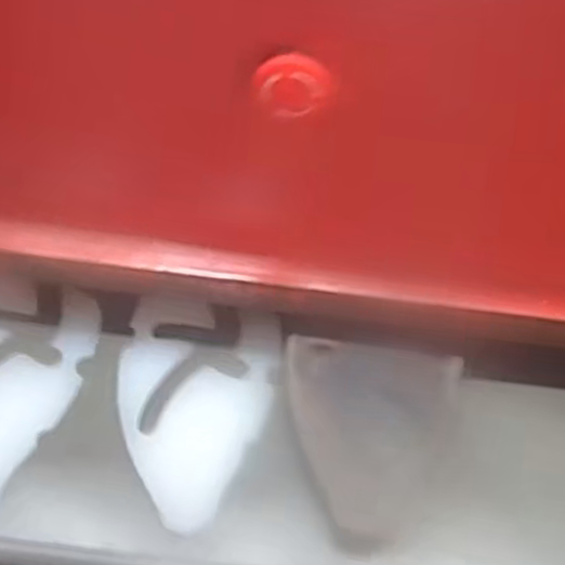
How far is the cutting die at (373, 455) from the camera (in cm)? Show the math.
Opposite edges: (373, 346), (373, 550)
Physical size ≈ 13.0 cm
Size in the image = 550 - 346 = 204 px
Focal length ≈ 830 px
Depth = focal length × physical size / size in the image = 830 × 13.0 / 204 = 52.9 cm
